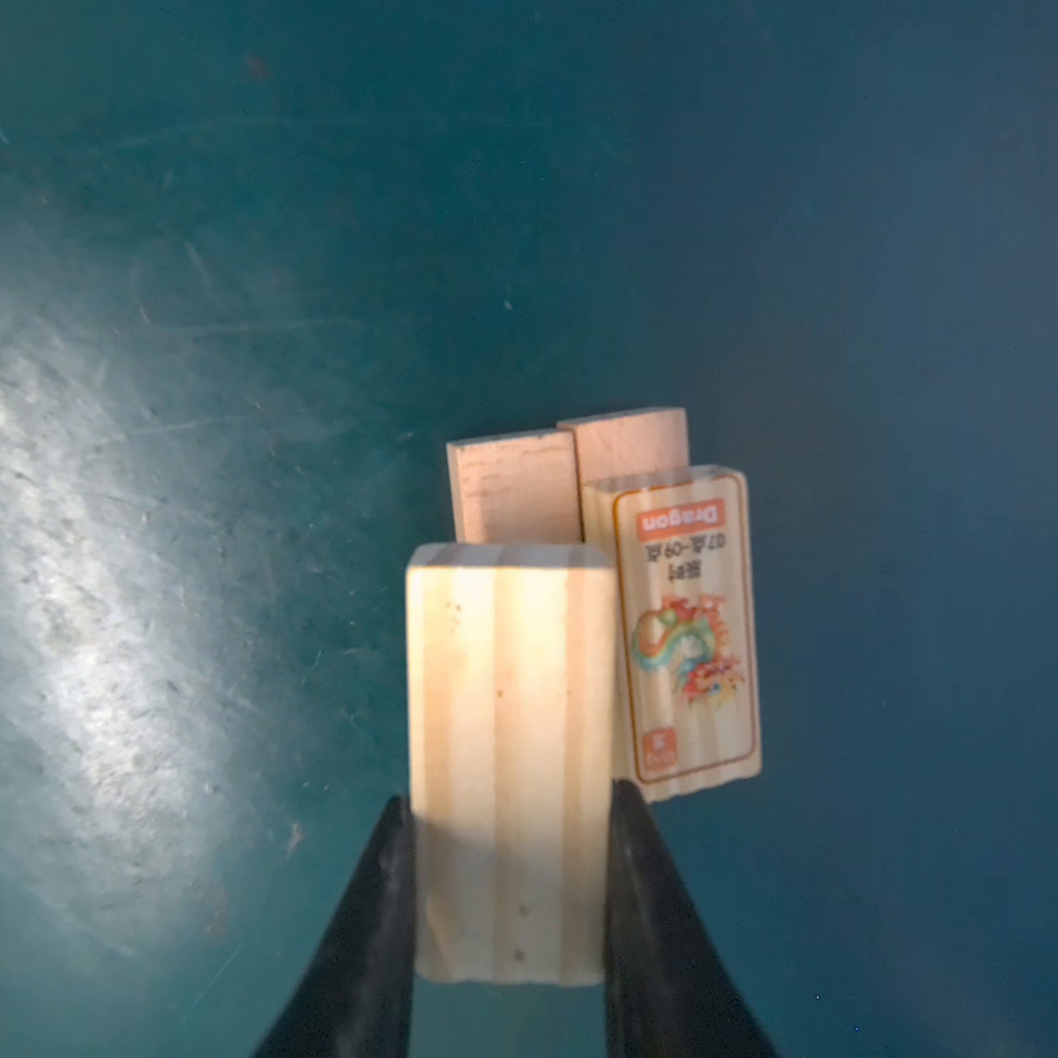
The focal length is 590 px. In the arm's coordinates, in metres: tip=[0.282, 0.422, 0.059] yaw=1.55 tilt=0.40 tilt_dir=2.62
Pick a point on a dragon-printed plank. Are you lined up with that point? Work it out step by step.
Dragon-printed plank: pixel (691, 631)
Where the gripper would land: (473, 823)
Gap right in the picture ≈ 0.049 m
Gap up in the picture ≈ 0.020 m
Picture right, in the arm's axes = (cos(yaw), sin(yaw)) = (cos(1.55), sin(1.55)) = (0.021, 1.000)
Picture up, in the arm's axes = (-sin(yaw), cos(yaw)) = (-1.000, 0.021)
Move = gap right × picture right + gap up × picture up = 0.049 × (0.021, 1.000) + 0.020 × (-1.000, 0.021) = (-0.019, 0.049) m
Target = tip + move = (0.282, 0.422) + (-0.019, 0.049) = (0.263, 0.471) m
Distance to move = √((-0.019)² + 0.049²) = 0.053 m
Lined up (within 0.02 m)? 0.053 ≥ 0.02, so no
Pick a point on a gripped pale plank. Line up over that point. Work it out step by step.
Gripped pale plank: pixel (508, 761)
Where the gripper would land: (473, 823)
Gap right in the picture ≈ 0.003 m
Gap up in the picture ≈ 0.017 m
Picture right, in the arm's axes = (cos(yaw), sin(yaw)) = (cos(1.55), sin(1.55)) = (0.021, 1.000)
Picture up, in the arm's axes = (-sin(yaw), cos(yaw)) = (-1.000, 0.021)
Move = gap right × picture right + gap up × picture up = 0.003 × (0.021, 1.000) + 0.017 × (-1.000, 0.021) = (-0.017, 0.003) m
Target = tip + move = (0.282, 0.422) + (-0.017, 0.003) = (0.265, 0.425) m
Distance to move = √((-0.017)² + 0.003²) = 0.017 m
Lined up already (within 0.02 m)? 0.017 < 0.02, so yes
